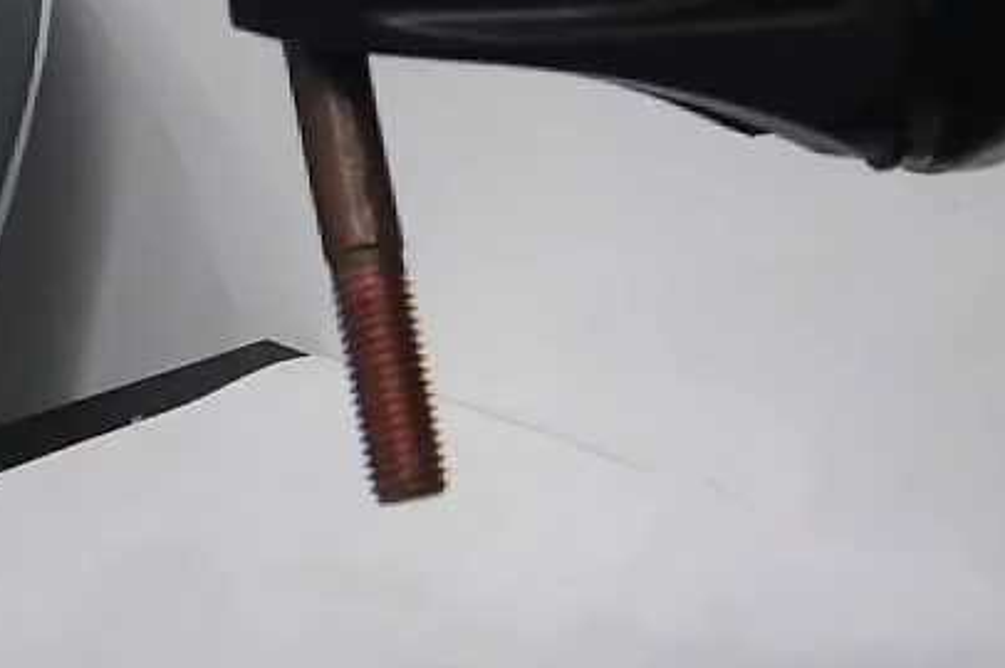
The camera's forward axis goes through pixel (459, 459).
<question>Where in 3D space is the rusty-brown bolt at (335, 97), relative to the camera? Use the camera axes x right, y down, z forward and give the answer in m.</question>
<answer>[-0.013, -0.038, 0.130]</answer>
